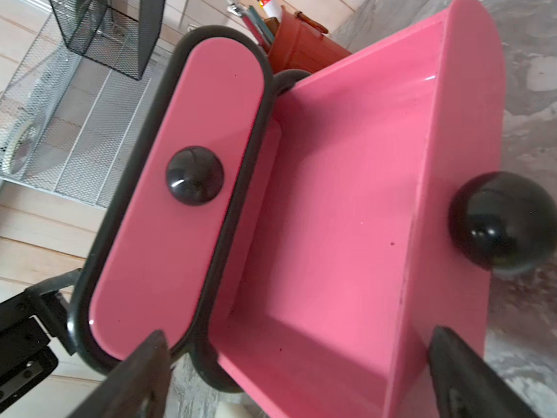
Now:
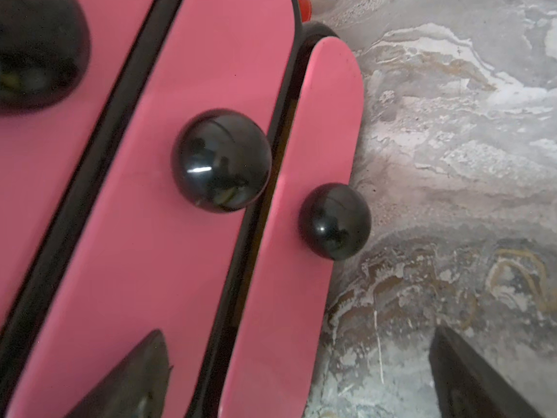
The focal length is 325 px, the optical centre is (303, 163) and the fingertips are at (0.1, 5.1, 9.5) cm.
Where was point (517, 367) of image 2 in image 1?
[506, 320]
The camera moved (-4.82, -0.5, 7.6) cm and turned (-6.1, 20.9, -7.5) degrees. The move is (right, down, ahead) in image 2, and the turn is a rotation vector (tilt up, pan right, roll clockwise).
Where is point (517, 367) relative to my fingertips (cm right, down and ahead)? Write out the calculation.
In image 1: (506, 320)
Lens distortion: small
Without the rotation = (506, 320) rotated by (6.1, -20.9, 7.5) degrees = (346, 276)
Shift in x = 346 - 517 = -171 px
Pixels from centre = 346 - 303 = 43 px
Depth = (focal length × move right - pixels from centre × move ahead) / shift = (325 × (-4.82) - 43 × 7.6) / (-171) = (-1566.5 - 326.8) / (-171) = -1893.3 / (-171) = 11.1 cm
Right of the camera ≈ 7.4 cm
Down from the camera ≈ 6.5 cm
From the fingertips = (right, down, depth) - fingertips = (7.4, 6.5, 11.1) - (0.1, 5.1, 9.5) = (7.3, 1.4, 1.6) cm
Between the fingers? no
